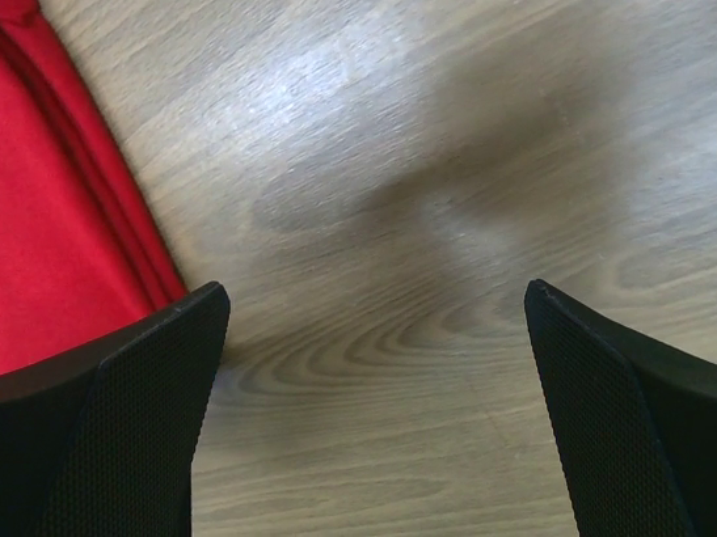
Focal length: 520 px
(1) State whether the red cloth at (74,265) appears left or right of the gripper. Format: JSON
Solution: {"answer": "left"}
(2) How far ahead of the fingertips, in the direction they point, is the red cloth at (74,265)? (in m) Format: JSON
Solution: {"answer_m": 0.048}
